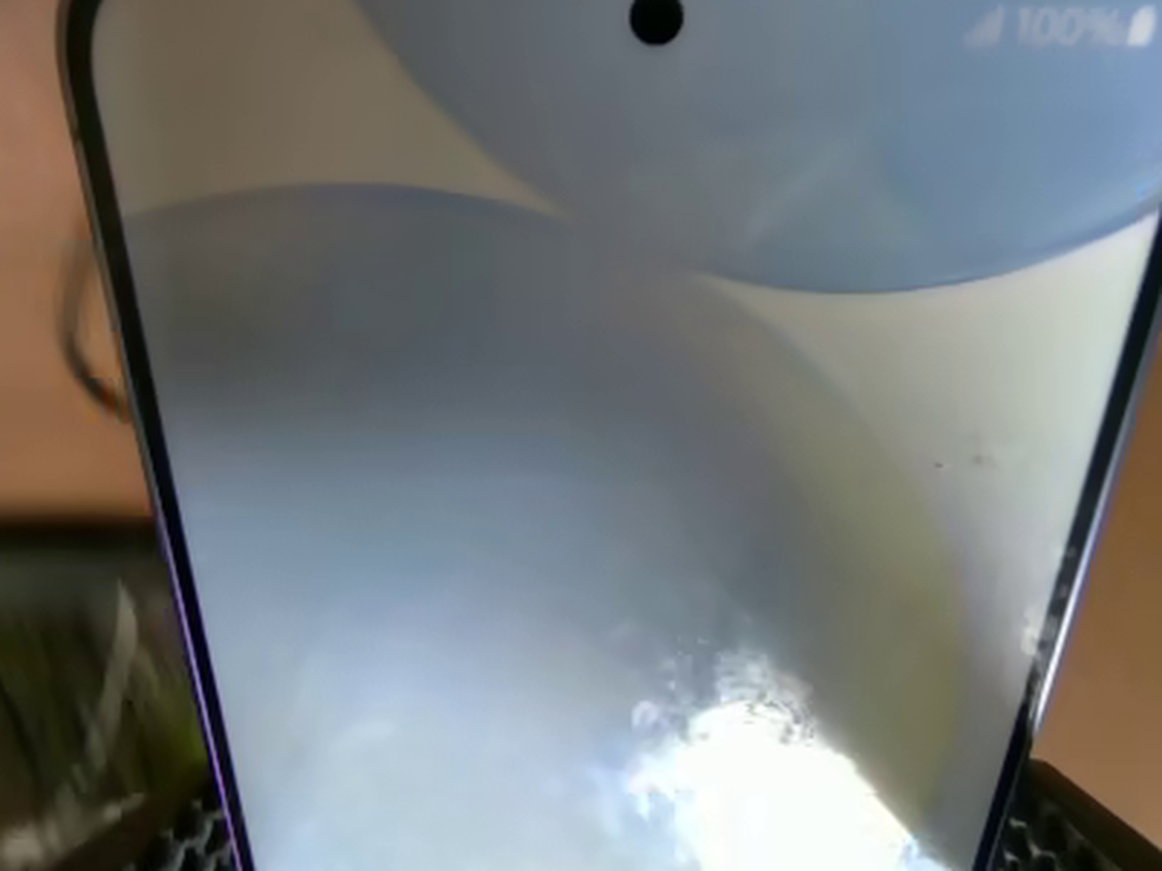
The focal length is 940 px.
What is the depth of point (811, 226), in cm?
6.2
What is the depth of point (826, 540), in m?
0.073
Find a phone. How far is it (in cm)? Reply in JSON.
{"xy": [635, 263], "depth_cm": 6.4}
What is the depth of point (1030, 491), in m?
0.071
